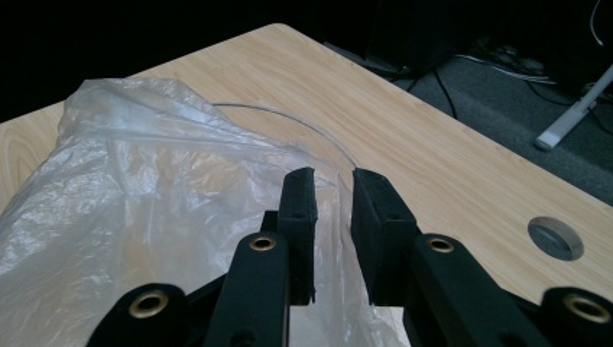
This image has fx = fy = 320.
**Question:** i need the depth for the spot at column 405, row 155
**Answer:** About 38.3 centimetres

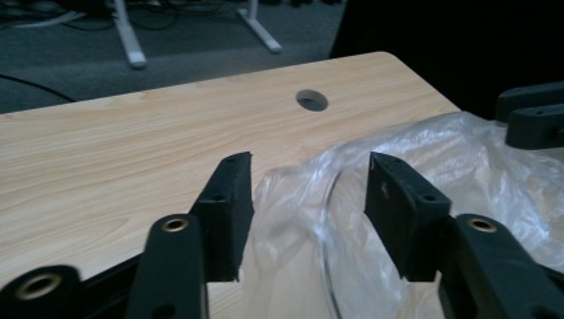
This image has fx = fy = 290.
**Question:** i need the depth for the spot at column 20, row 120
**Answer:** About 30.8 centimetres

